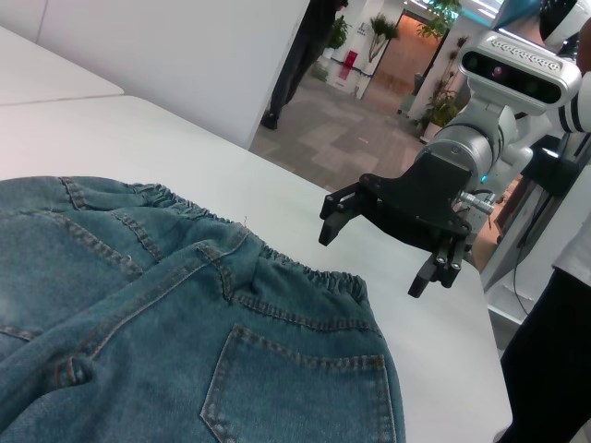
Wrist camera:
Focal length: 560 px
> What's the distance between pixel 494,391 and pixel 430,44, in millimeters?
Roughly 5532mm in a straight line.
> Give me the range from the camera to the waist at 305,273. Measure in millimeters.
Maybe 483mm.
> which one is more distant pixel 261,189 or pixel 494,391
That would be pixel 261,189.
